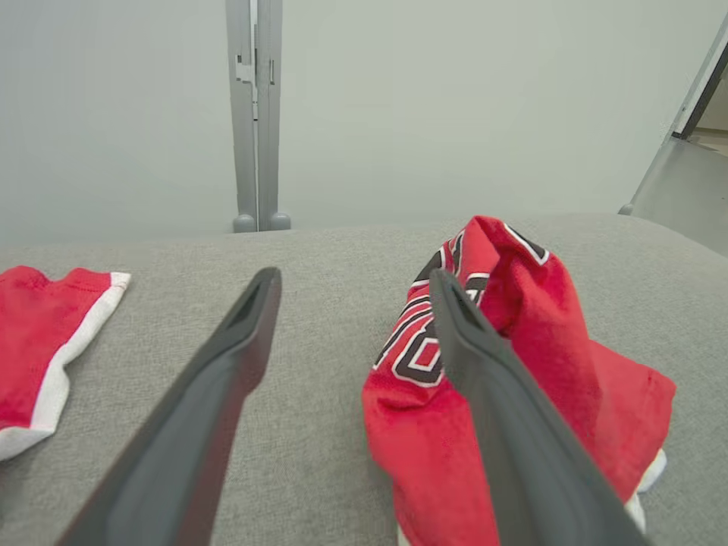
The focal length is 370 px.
So how far away from us is the spot at (120, 377) in this picture (centimeters)?
=> roughly 21.2 cm
Depth estimate for the spot at (264, 82), please. (Unit: centimeters)
=> roughly 55.9 cm
If you measured straight from the spot at (132, 118) to the spot at (264, 82) with a ruler, what would you get (centimeters)?
=> roughly 20.7 cm
What's the camera depth reading for the spot at (299, 95) (centimeters)?
=> roughly 58.9 cm
Do you think the spot at (132, 118) or the spot at (510, 100) is closer to the camera?
=> the spot at (132, 118)
i need the depth for the spot at (663, 403)
(Unit: centimeters)
=> roughly 23.6 cm
For the log: distance between the spot at (510, 100) and the spot at (299, 95) (centimeters)?
=> roughly 42.0 cm
